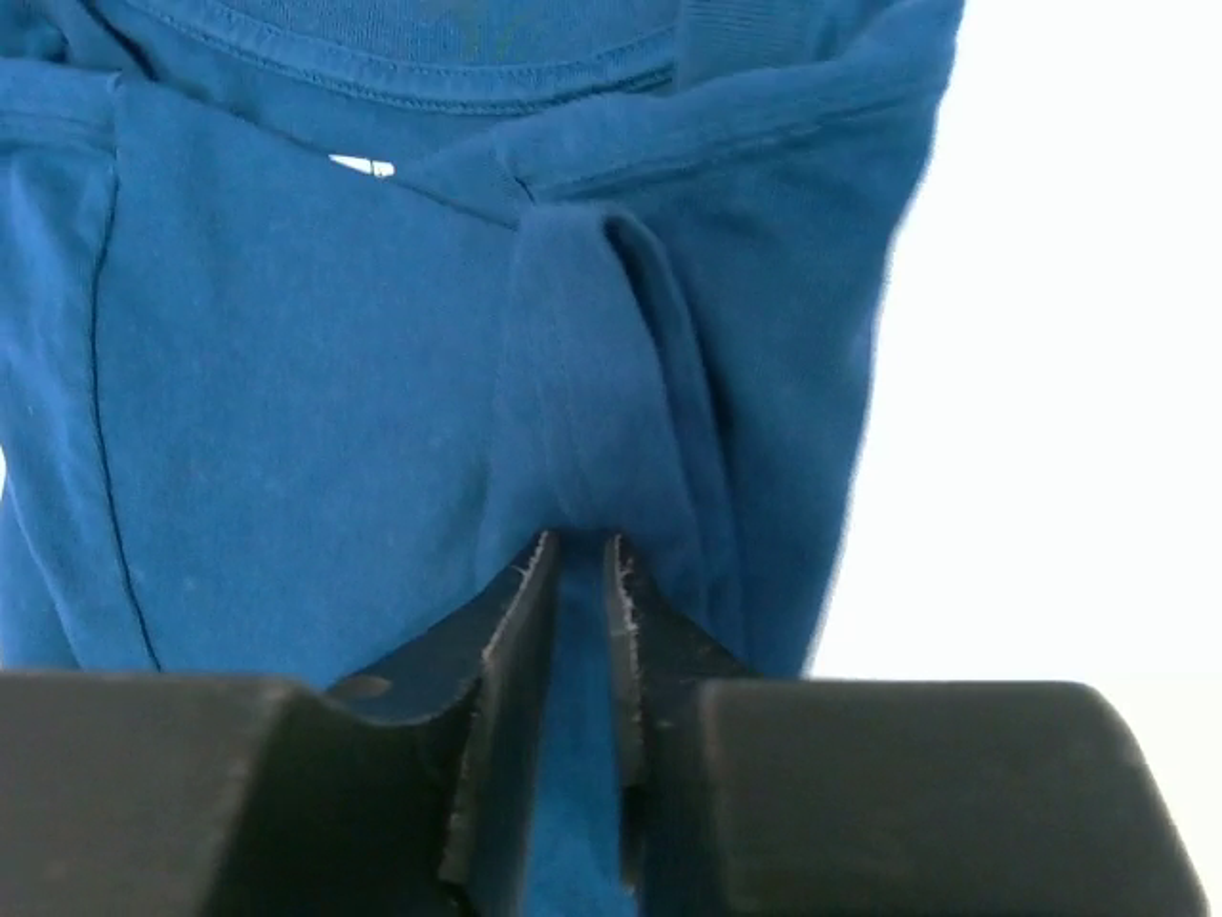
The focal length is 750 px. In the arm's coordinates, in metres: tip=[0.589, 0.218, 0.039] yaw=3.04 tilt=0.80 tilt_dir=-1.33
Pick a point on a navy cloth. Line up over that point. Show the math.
Navy cloth: at (308, 383)
Where the gripper would land: (580, 553)
Gap right in the picture ~ -0.066 m
Gap up in the picture ~ 0.032 m
Picture right, in the arm's axes = (cos(yaw), sin(yaw)) = (cos(3.04), sin(3.04)) = (-0.995, 0.101)
Picture up, in the arm's axes = (-sin(yaw), cos(yaw)) = (-0.101, -0.995)
Move = gap right * picture right + gap up * picture up = -0.066 * (-0.995, 0.101) + 0.032 * (-0.101, -0.995) = (0.062, -0.039) m
Target = tip + move = (0.589, 0.218) + (0.062, -0.039) = (0.651, 0.179) m
Length of the move = sqrt(0.062**2 + (-0.039)**2) = 0.073 m
Lined up before moving (within 0.02 m)? 0.073 >= 0.02, so no
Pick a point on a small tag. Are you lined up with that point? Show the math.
Small tag: at (371, 167)
Where the gripper would land: (580, 553)
Gap right in the picture ~ -0.050 m
Gap up in the picture ~ 0.078 m
Picture right, in the arm's axes = (cos(yaw), sin(yaw)) = (cos(3.04), sin(3.04)) = (-0.995, 0.101)
Picture up, in the arm's axes = (-sin(yaw), cos(yaw)) = (-0.101, -0.995)
Move = gap right * picture right + gap up * picture up = -0.050 * (-0.995, 0.101) + 0.078 * (-0.101, -0.995) = (0.042, -0.083) m
Target = tip + move = (0.589, 0.218) + (0.042, -0.083) = (0.631, 0.135) m
Length of the move = sqrt(0.042**2 + (-0.083)**2) = 0.093 m
Lined up (within 0.02 m)? 0.093 >= 0.02, so no
